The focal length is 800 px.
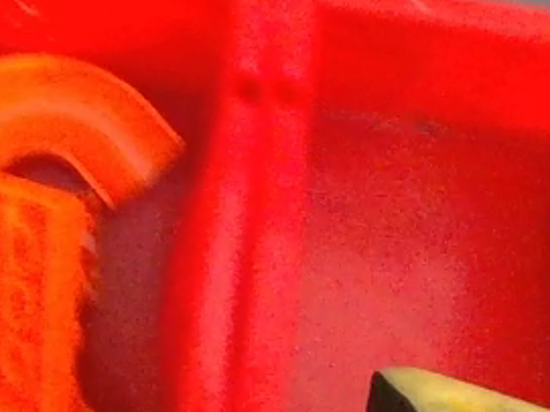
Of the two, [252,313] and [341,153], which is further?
[341,153]

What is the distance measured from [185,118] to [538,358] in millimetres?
136

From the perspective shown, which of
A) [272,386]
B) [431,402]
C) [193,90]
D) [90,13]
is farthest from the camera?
[193,90]

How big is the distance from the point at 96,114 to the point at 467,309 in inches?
5.29

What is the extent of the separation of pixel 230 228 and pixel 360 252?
0.303 feet

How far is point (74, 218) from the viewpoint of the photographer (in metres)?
0.22

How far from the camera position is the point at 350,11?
20.5cm

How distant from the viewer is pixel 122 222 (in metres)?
0.26

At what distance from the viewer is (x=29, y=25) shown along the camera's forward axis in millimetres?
224

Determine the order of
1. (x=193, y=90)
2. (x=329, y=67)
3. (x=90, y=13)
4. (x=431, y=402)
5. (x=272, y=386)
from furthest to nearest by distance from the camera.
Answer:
(x=193, y=90) > (x=329, y=67) > (x=90, y=13) > (x=272, y=386) > (x=431, y=402)

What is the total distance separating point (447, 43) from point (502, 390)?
11.6 centimetres

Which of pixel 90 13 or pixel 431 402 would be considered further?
pixel 90 13

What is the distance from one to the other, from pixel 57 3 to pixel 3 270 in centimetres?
7.5

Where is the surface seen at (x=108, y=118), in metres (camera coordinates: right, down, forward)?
(-0.052, -0.027, 0.245)

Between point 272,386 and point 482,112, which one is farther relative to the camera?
point 482,112

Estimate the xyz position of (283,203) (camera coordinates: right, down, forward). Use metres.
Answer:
(0.001, -0.001, 0.191)

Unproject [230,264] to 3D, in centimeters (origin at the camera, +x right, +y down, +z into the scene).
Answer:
(-1.1, 1.3, 18.7)

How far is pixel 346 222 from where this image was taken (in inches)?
10.74

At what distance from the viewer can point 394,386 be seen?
0.09 m

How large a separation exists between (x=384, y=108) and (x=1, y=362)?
14.4 cm

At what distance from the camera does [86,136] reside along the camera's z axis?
244mm

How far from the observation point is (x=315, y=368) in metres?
0.26

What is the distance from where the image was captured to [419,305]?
0.893 feet
